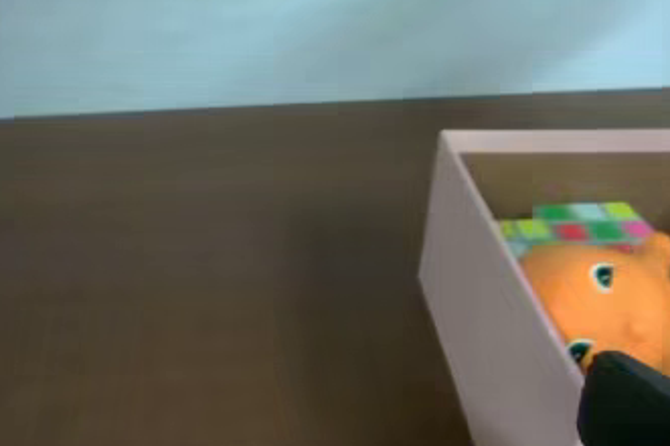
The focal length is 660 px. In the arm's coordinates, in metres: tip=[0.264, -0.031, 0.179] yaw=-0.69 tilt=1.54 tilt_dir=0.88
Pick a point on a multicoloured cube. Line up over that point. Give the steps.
Multicoloured cube: at (594, 224)
Going straight down, the gripper lands: below the image
Offset right in the image ≈ 0.176 m
Offset up in the image ≈ 0.235 m
Image right, in the arm's axes = (cos(yaw), sin(yaw)) = (cos(-0.69), sin(-0.69)) = (0.771, -0.637)
Image up, in the arm's axes = (-sin(yaw), cos(yaw)) = (0.637, 0.771)
Move = offset right × image right + offset up × image up = 0.176 × (0.771, -0.637) + 0.235 × (0.637, 0.771) = (0.285, 0.069) m
Goal = tip + move = (0.264, -0.031) + (0.285, 0.069) = (0.549, 0.038) m
Distance to move = √(0.285² + 0.069²) = 0.293 m
Lined up before the move (within 0.02 m)? 0.293 ≥ 0.02, so no
